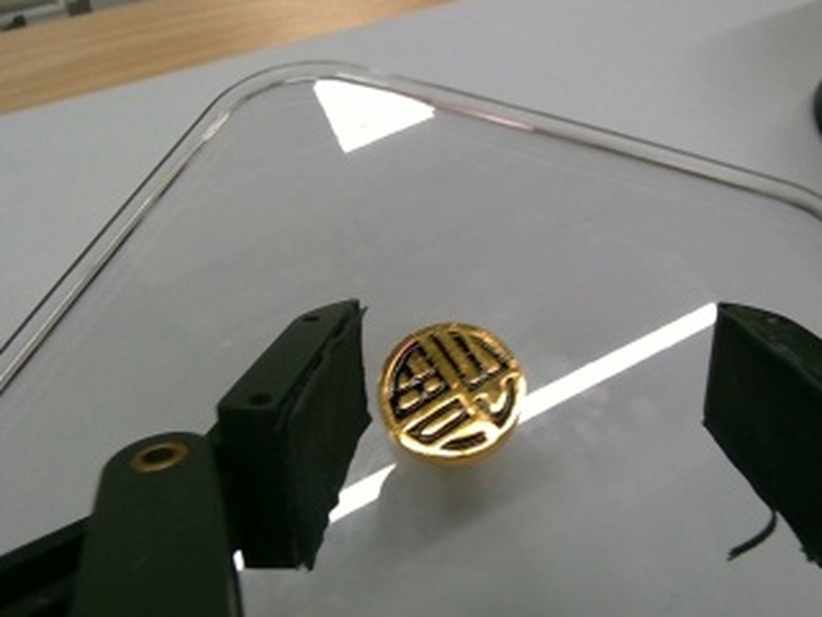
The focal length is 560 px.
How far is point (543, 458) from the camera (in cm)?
15.5
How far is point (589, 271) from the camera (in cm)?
18.6
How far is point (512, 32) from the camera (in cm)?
24.8
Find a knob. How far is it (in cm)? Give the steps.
Position in the image: (453, 392)
Opposite edges: (381, 377), (519, 405)
Size in pixels = sqrt((519 - 381)**2 + (405 - 377)**2) = 141 px
Physical size ~ 3.4 cm
Distance = focal length * physical size / size in pixels = 560 * 3.4 / 141 = 13.5 cm
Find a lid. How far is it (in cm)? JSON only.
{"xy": [586, 209], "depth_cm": 19.9}
